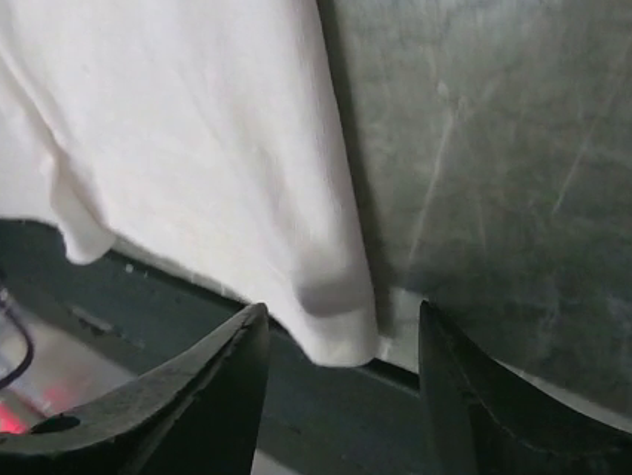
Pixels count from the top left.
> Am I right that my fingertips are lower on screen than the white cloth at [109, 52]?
yep
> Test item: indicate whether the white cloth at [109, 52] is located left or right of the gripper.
left
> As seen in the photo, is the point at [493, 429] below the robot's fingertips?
yep
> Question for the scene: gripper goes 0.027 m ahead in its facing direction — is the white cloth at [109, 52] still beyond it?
yep
